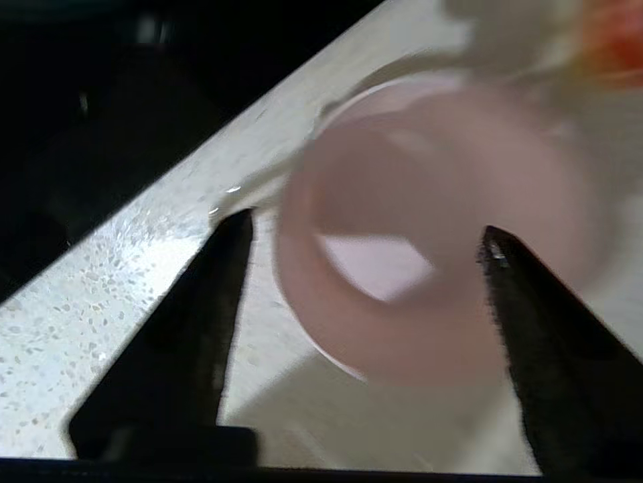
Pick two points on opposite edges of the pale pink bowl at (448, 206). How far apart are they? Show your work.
Physical size ≈ 16.0 cm
Opposite edges: (320, 349), (536, 109)
Size in pixels = √((536 − 320)² + (349 − 109)²) = 323 px
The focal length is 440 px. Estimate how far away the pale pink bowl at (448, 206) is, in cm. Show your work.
Distance from the camera = focal length × physical size ÷ size in pixels = 440 × 16.0 ÷ 323 = 21.8 cm
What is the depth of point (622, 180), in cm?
22.1
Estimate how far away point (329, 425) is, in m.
0.238
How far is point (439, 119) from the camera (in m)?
0.207
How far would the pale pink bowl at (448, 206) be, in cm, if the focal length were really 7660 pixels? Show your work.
Distance from the camera = focal length × physical size ÷ size in pixels = 7660 × 16.0 ÷ 323 = 379.4 cm
